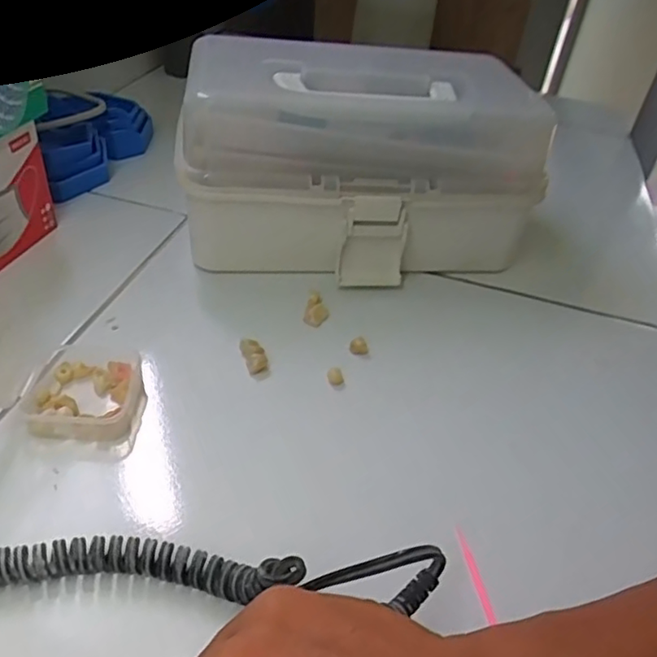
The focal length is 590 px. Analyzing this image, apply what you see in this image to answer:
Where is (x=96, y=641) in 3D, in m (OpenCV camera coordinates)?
(-0.095, 0.128, 0.243)

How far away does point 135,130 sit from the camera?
538 millimetres

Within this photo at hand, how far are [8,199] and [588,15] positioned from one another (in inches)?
47.43

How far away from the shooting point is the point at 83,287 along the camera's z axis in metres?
0.40

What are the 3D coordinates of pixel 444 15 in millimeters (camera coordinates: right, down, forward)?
(153, -415, 783)

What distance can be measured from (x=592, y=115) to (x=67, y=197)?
1.05m

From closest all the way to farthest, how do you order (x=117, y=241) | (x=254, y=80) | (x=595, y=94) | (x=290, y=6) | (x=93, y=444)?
(x=93, y=444) < (x=254, y=80) < (x=117, y=241) < (x=290, y=6) < (x=595, y=94)

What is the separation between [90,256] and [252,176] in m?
0.14

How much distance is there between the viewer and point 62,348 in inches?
14.07

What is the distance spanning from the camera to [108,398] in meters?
0.34

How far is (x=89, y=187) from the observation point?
0.50 meters

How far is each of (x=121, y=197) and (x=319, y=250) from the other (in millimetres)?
192

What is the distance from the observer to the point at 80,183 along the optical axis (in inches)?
19.24

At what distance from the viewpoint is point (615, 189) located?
78.1 cm

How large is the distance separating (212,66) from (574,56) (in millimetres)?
1134

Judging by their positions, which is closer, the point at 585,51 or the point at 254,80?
the point at 254,80

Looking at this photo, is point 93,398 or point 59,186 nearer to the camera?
point 93,398

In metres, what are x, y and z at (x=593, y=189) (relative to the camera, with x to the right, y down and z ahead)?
(0.392, -0.206, 0.874)

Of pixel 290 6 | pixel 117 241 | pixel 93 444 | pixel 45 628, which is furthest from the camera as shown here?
pixel 290 6

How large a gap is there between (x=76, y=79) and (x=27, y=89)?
272 mm

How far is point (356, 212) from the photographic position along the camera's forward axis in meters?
0.40

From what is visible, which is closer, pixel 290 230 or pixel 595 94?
pixel 290 230

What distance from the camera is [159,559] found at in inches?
10.19
